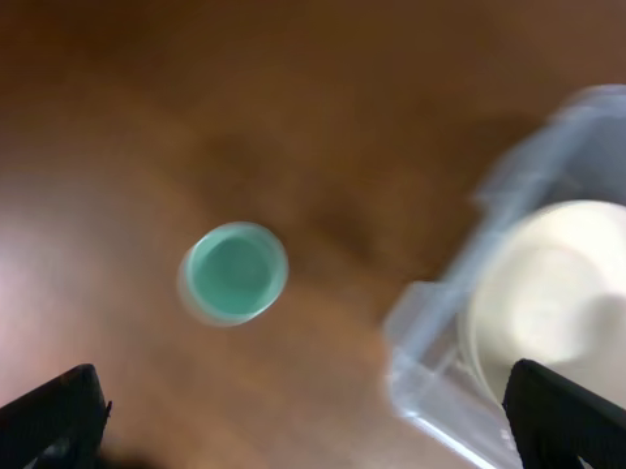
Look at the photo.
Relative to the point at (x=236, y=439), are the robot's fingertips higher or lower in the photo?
higher

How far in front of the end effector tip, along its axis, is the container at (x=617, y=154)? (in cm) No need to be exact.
27 cm

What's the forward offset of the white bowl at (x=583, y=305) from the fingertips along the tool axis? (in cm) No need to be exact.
27 cm

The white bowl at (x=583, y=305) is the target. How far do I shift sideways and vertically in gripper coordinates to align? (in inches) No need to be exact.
10 in right, 7 in down

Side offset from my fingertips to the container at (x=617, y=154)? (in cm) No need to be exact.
25 cm right

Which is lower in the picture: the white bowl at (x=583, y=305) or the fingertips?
the fingertips

